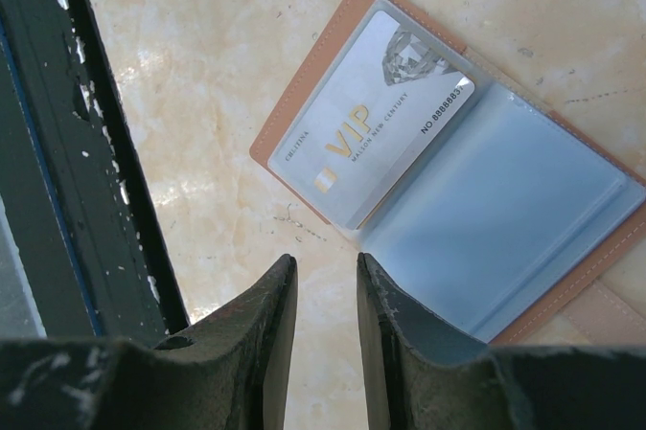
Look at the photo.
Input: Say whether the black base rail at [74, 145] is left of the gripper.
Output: yes
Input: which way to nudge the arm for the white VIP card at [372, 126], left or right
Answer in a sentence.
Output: Compared with the jaws, the white VIP card at [372, 126] is off to the right.
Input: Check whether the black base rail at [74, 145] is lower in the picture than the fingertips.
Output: No.
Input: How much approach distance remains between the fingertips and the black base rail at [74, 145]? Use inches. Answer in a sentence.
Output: Along the gripper's pointing direction, the black base rail at [74, 145] lies ahead of the fingertips by 4.9 inches.
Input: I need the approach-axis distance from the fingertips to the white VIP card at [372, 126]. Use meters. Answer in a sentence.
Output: Along where the gripper points, the separation between its tips and the white VIP card at [372, 126] is 0.066 meters.
